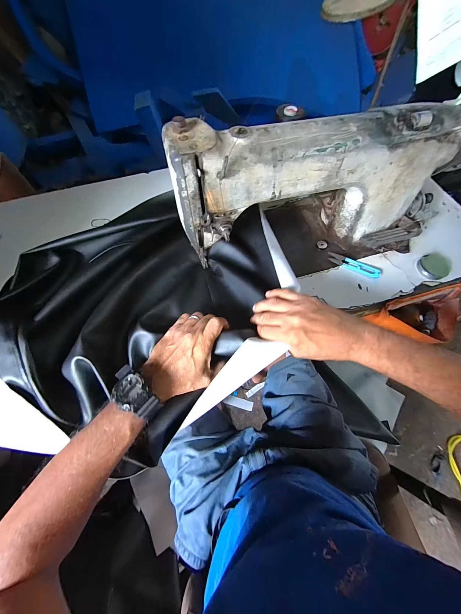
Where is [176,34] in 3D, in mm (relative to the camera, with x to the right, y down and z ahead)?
(-313, -1574, 1297)

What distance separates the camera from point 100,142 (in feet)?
5.30

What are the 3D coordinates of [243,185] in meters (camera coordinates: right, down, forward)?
(0.017, -0.157, 0.291)

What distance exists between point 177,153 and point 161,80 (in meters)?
1.81

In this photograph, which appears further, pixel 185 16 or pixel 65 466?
pixel 185 16

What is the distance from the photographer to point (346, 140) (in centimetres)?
28.6

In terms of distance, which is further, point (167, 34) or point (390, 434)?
point (167, 34)

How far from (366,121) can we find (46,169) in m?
1.95

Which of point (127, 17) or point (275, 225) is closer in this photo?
point (275, 225)

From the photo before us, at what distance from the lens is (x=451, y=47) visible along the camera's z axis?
434mm

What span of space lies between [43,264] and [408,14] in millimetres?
828

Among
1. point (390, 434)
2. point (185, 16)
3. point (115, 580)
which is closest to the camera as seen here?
point (115, 580)

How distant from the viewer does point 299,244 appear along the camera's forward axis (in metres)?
0.49

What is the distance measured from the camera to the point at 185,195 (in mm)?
280

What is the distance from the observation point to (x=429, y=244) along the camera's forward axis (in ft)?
1.57

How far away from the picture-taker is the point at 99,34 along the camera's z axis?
1371 mm

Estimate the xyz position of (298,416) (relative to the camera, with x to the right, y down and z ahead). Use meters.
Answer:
(0.153, 0.246, 0.505)

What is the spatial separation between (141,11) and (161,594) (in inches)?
105.33

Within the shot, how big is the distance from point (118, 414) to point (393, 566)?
1.115 feet

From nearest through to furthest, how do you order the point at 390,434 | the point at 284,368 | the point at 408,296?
the point at 408,296
the point at 284,368
the point at 390,434

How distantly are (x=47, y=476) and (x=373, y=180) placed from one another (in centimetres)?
57.9

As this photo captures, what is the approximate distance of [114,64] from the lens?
145.3 cm

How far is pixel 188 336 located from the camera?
13.09 inches
